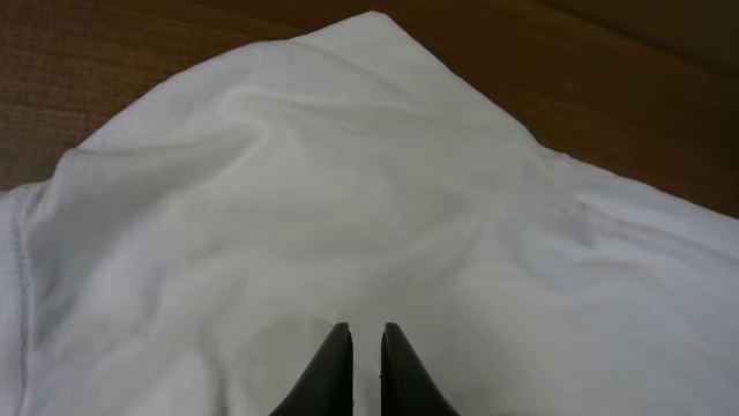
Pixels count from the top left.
From the viewpoint of this photo, point (114, 197) is 5.9 inches away.
Point (696, 205) appears at a camera distance of 11.0 inches.
Looking through the camera, point (566, 220) is about 9.0 inches away.
As far as I can tell, point (292, 335) is 6.1 inches from the camera.
The distance separating point (696, 205) and point (114, 197) is roughly 14.6 inches.
Measured from the camera, point (699, 391) is 8.6 inches away.
Point (458, 275) lies at roughly 7.5 inches from the camera.
As far as I can tell, point (502, 385) is 7.0 inches from the camera.
